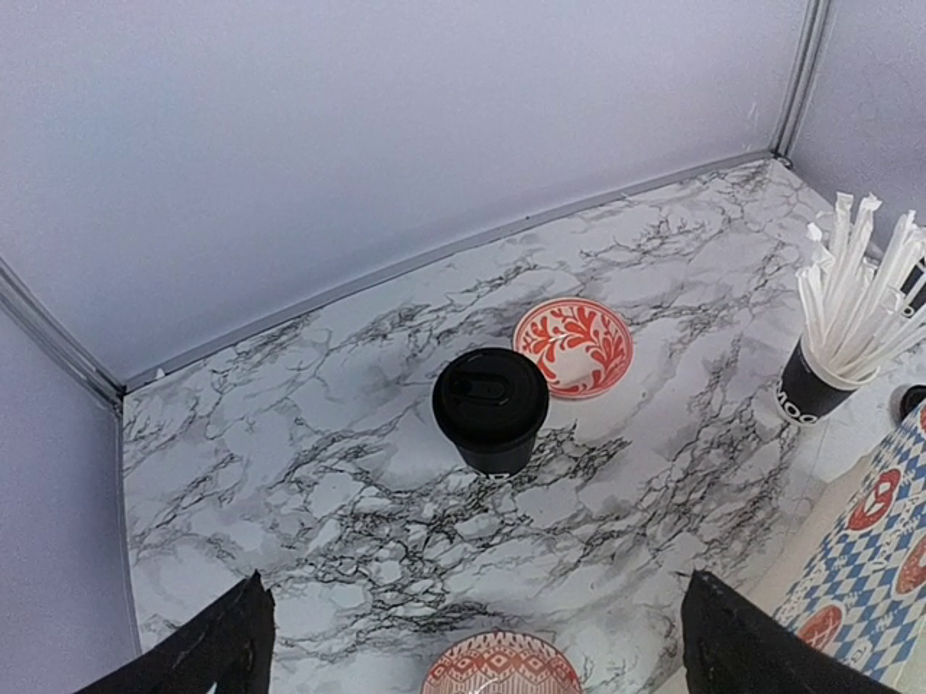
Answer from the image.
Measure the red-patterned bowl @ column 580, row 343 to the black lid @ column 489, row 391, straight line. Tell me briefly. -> Roughly 6.9 inches.
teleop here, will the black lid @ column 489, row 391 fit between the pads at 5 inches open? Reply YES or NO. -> YES
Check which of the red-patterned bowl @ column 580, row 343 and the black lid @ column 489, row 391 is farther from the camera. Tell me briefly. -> I'd go with the red-patterned bowl.
